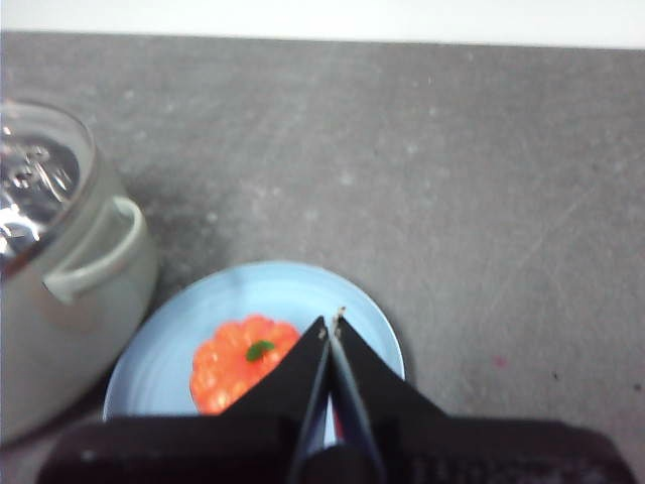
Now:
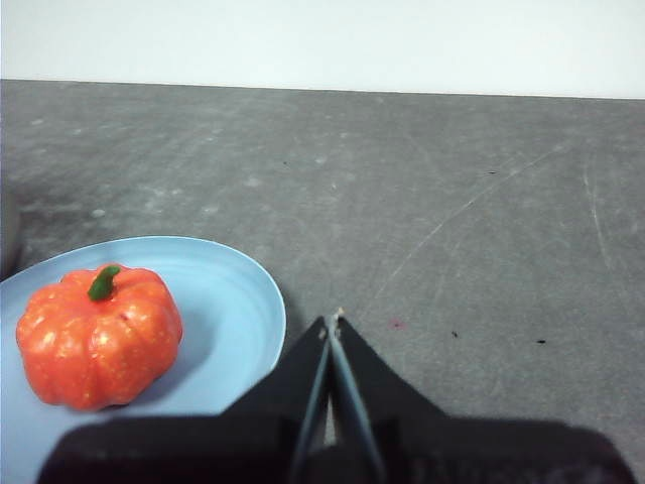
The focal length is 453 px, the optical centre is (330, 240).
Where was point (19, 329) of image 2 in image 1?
[194, 387]
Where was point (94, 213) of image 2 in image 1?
[208, 218]
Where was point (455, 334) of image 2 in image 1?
[555, 375]
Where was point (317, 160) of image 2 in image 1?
[409, 149]
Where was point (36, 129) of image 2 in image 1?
[131, 105]
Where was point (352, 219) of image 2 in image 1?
[449, 230]
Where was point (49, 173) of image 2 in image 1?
[157, 166]
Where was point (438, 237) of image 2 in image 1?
[538, 257]
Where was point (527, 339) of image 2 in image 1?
[624, 383]
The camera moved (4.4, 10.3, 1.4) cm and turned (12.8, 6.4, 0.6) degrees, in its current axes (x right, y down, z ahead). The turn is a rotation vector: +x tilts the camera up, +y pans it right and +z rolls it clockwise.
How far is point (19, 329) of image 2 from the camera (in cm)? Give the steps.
In image 1: (194, 387)
Lens distortion: small
With the camera's turn undone = (194, 387) rotated by (-12.8, -6.4, -0.6) degrees = (120, 522)
Parallax in y = 522 − 329 = 193 px
Pixels from centre = 522 − 240 = 282 px
Depth = (focal length × move down − pixels from centre × move ahead) / parallax = (453 × 10.3 − 282 × 1.4) / 193 = (4665.9 − 394.8) / 193 = 4271.1 / 193 = 22.1 cm
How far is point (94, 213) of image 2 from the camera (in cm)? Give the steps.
In image 1: (208, 218)
Lens distortion: small
With the camera's turn undone = (208, 218) rotated by (-12.8, -6.4, -0.6) degrees = (150, 323)
Parallax in y = 323 − 213 = 110 px
Pixels from centre = 323 − 240 = 83 px
Depth = (focal length × move down − pixels from centre × move ahead) / parallax = (453 × 10.3 − 83 × 1.4) / 110 = (4665.9 − 116.2) / 110 = 4549.7 / 110 = 41.4 cm
